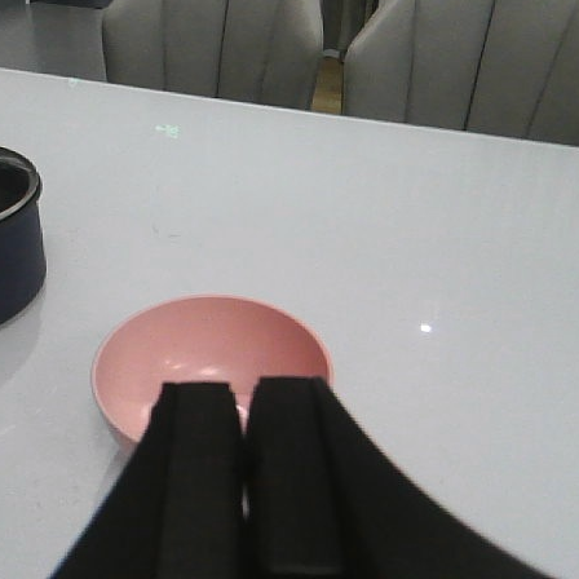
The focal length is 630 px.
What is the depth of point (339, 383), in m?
0.43
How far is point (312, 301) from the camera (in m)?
0.51
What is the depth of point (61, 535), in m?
0.33
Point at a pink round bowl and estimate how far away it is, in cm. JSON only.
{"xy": [234, 340], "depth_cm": 41.8}
